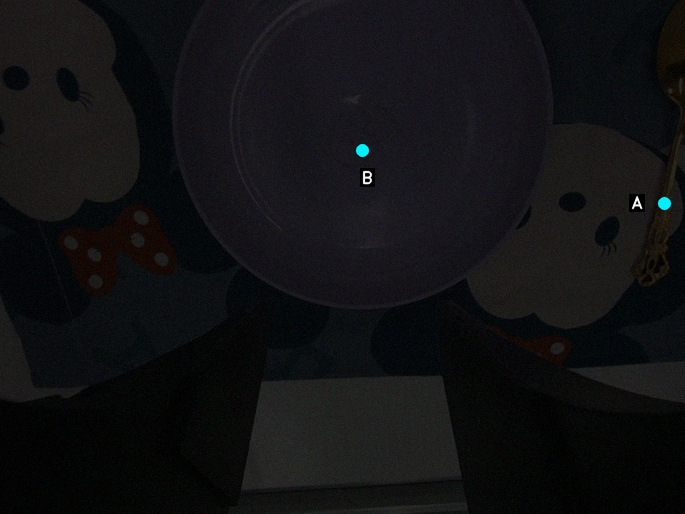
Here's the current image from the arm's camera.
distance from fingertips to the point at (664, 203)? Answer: 21.7 centimeters
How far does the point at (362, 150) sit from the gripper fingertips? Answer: 12.6 centimeters
